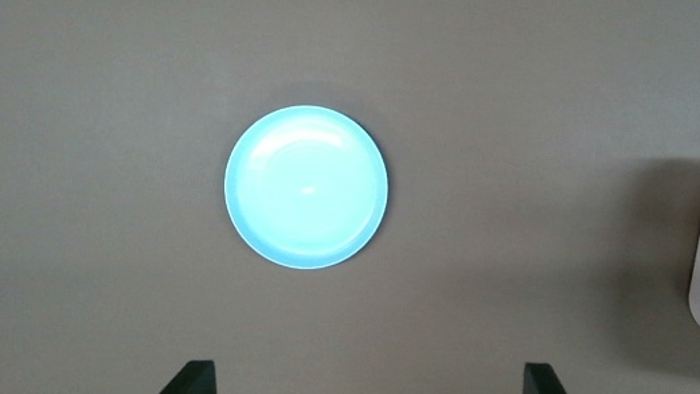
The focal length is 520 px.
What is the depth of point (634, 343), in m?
0.620
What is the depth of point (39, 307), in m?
0.617
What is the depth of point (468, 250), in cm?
61.4
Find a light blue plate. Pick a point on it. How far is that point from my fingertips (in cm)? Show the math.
Where the fingertips would meet: pixel (369, 392), depth ~ 16.4 cm
Light blue plate: pixel (307, 182), depth ~ 60.5 cm
Ahead = object depth - fingertip depth = 60.5 - 16.4 = 44.1 cm
Right of the fingertips ~ -10.0 cm
Down from the fingertips ~ -7.7 cm
Distance = sqrt(ahead**2 + right**2 + down**2) = sqrt(44.1**2 + (-10.0)**2 + (-7.7)**2) = 45.9 cm
